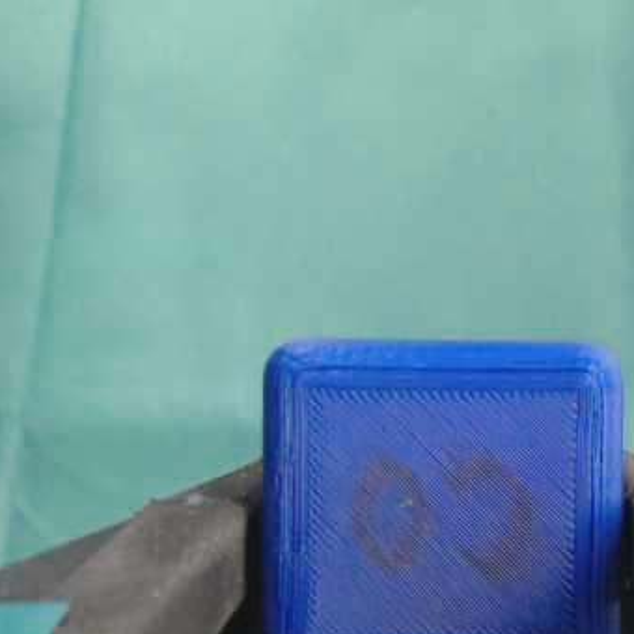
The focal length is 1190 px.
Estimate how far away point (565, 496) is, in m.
0.138
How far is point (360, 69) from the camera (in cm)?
46.2
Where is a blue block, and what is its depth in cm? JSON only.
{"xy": [444, 485], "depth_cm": 13.9}
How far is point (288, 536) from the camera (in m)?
0.138
